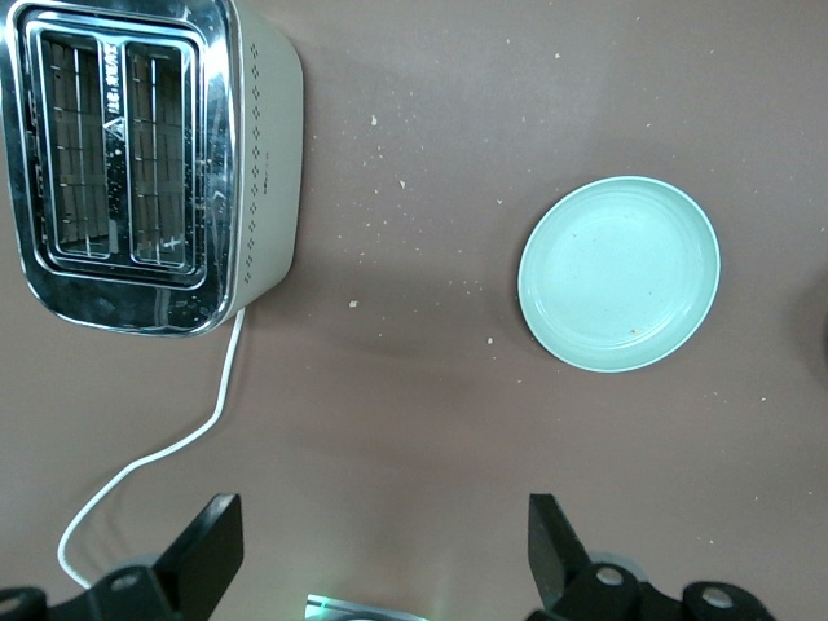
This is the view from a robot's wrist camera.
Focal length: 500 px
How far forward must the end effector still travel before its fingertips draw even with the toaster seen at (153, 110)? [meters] 0.187
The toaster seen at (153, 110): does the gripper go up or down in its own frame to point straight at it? up
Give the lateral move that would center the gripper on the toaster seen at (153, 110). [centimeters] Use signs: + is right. -16.9
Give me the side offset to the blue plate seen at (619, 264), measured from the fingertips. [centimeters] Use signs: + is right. 21.4
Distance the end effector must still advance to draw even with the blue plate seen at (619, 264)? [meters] 0.354
